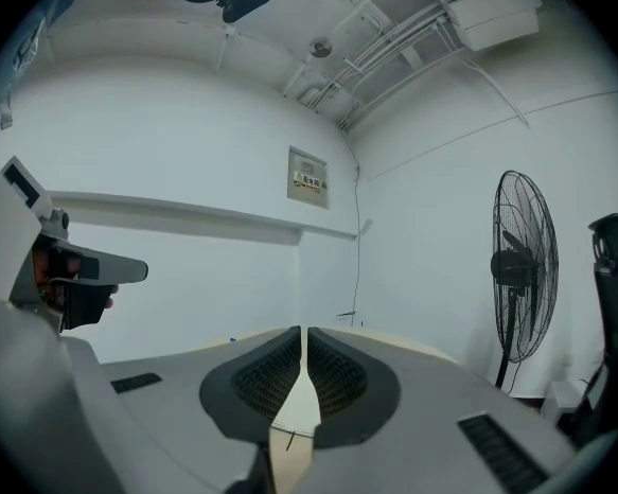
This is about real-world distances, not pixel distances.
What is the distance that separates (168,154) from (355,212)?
5.888ft

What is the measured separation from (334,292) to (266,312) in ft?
2.169

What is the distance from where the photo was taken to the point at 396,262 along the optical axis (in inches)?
56.93

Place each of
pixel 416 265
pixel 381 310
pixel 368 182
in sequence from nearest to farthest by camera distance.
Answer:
pixel 416 265 → pixel 381 310 → pixel 368 182

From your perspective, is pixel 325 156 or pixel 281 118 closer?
pixel 281 118

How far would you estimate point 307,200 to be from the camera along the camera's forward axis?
144.6cm

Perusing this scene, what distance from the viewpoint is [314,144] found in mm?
1576

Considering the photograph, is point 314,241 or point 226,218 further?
point 314,241

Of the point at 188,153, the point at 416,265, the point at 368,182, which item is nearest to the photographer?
the point at 188,153

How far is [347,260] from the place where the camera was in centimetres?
164.8

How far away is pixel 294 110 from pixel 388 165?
124.0 cm

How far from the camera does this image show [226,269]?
41.68 inches

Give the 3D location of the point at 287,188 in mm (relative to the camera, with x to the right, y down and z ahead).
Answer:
(-184, -514, 1340)

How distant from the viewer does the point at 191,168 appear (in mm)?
852

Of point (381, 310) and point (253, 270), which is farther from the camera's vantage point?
point (381, 310)

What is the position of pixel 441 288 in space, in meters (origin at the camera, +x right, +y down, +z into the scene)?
(1.098, 0.347, 1.087)

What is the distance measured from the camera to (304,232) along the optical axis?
1395 mm

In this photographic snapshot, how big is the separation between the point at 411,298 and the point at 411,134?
1676 mm

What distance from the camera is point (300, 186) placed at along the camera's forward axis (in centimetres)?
142.5

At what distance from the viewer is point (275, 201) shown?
1.195 m

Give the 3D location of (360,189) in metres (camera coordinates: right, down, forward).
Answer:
(0.632, -0.701, 1.832)

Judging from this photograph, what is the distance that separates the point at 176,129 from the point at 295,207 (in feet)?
3.626

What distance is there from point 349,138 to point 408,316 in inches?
93.53
